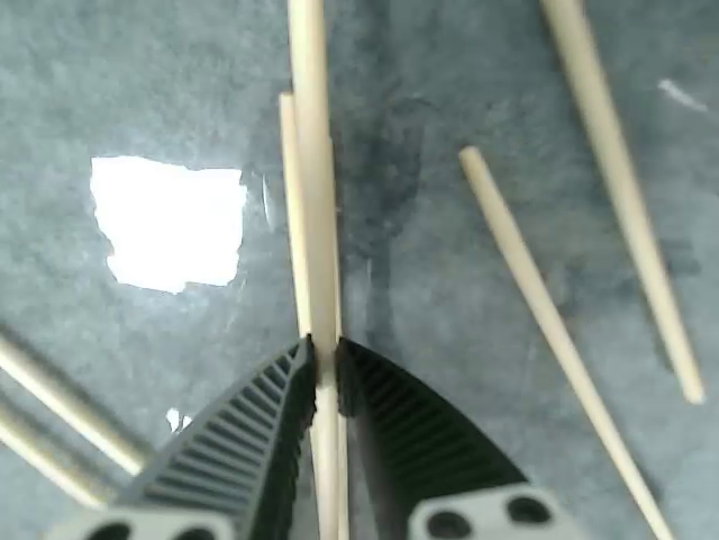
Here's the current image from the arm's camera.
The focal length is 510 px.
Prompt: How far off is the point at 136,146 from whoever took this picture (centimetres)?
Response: I'd say 12.0 centimetres.

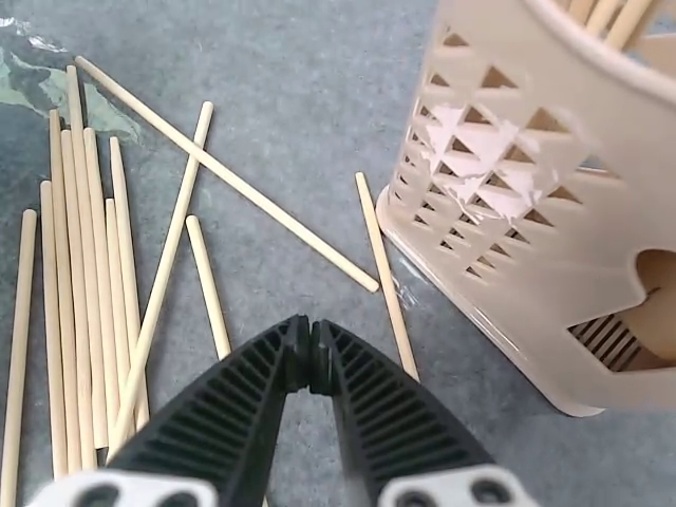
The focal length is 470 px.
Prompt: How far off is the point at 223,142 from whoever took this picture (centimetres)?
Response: I'd say 25.8 centimetres.

